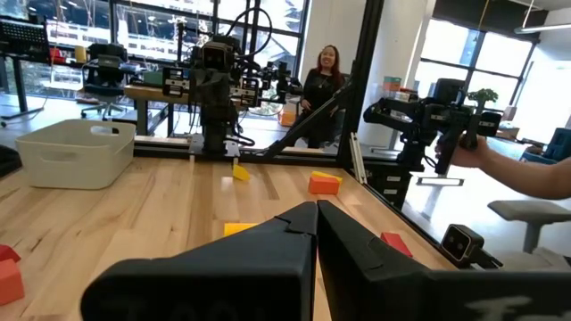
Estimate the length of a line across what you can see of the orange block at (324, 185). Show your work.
Actual size ≈ 6.9 cm
Endpoints: (309, 185), (339, 185)
Apparent size = 339 - 309 = 30 px
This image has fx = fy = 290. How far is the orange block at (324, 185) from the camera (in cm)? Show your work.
Distance = focal length · actual size / apparent size = 290 · 6.9 / 30 = 66.7 cm
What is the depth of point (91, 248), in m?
0.363
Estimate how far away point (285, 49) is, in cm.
404.1
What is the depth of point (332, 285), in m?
0.080
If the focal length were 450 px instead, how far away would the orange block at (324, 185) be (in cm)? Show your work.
Distance = focal length · actual size / apparent size = 450 · 6.9 / 30 = 103.5 cm
